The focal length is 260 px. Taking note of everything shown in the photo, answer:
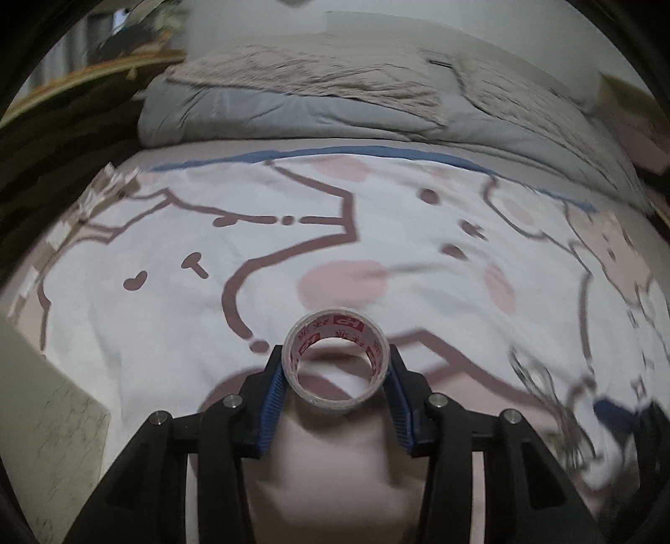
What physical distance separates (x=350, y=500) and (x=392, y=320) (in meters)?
0.11

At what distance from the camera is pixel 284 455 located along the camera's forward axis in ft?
0.33

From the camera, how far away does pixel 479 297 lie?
16.7 cm

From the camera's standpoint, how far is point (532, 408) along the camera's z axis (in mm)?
106

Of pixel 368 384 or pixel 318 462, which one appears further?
pixel 368 384

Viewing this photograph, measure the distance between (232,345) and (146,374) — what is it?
0.204 feet

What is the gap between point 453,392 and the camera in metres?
0.12

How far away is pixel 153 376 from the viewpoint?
123 millimetres

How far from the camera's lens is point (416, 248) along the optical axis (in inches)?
7.86

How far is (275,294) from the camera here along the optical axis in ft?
0.56

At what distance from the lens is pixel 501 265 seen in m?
0.19

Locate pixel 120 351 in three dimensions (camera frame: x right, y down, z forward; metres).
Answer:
(-0.147, 0.044, 0.131)

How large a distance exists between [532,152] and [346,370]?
2.496 feet

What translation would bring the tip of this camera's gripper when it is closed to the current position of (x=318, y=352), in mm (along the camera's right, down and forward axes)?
(-7, 2, 13)

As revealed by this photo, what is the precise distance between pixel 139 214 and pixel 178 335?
21.0cm

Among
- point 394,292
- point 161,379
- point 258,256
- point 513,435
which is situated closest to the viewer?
point 513,435

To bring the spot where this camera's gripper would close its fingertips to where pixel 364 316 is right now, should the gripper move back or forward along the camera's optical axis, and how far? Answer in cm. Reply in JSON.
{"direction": "back", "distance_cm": 2.0}

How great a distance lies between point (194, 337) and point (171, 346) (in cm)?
1.8

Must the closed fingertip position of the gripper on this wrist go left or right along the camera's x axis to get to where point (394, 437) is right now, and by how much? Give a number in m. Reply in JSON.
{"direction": "right", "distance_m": 0.030}

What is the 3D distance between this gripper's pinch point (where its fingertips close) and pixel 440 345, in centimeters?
6.6

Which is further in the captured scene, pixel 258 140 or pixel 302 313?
pixel 258 140

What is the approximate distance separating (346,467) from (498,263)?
197 millimetres

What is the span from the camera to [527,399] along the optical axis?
0.365ft

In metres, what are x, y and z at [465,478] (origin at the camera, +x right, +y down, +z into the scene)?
(0.032, 0.047, 0.044)

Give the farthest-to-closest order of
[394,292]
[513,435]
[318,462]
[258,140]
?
1. [258,140]
2. [394,292]
3. [318,462]
4. [513,435]

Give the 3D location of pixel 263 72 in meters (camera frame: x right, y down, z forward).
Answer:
(-0.156, -0.486, 0.416)
